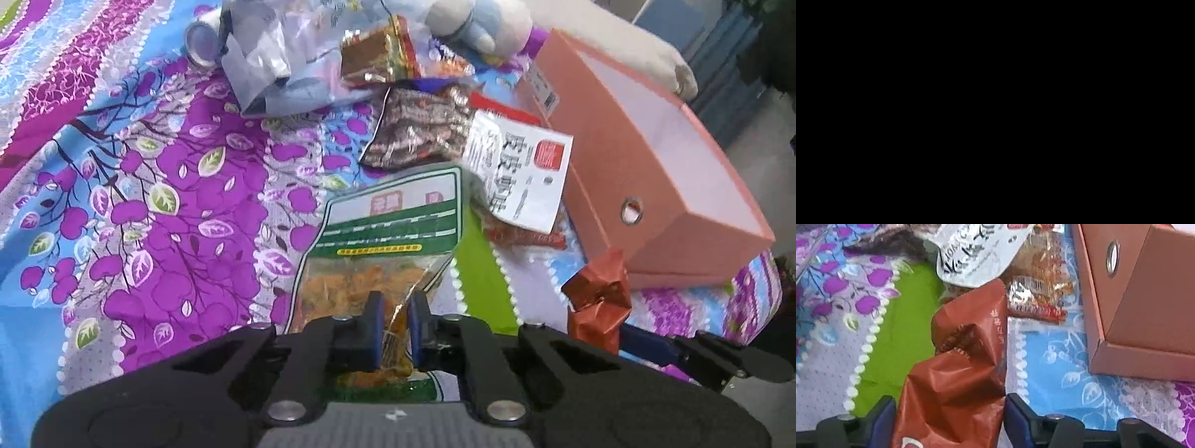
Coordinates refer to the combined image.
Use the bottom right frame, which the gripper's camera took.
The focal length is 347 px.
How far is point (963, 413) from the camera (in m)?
0.135
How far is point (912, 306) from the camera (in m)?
0.272
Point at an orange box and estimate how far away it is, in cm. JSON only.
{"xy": [1190, 307], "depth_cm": 17.0}
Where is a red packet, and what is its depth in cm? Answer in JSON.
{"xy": [962, 377], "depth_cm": 13.8}
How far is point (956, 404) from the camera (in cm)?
13.6
